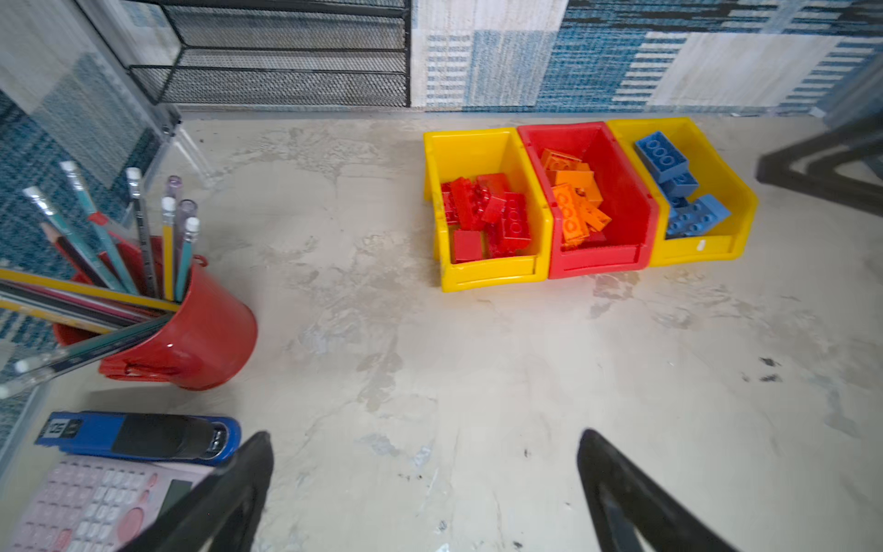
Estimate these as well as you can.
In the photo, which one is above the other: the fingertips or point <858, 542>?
the fingertips
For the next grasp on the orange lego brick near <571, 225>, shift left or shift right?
right
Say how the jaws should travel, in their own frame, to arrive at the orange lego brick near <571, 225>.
right by 6.7 inches, down by 1.3 inches and forward by 11.1 inches
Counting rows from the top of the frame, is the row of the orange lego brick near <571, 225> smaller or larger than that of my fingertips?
smaller
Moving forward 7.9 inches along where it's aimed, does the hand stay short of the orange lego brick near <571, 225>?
yep
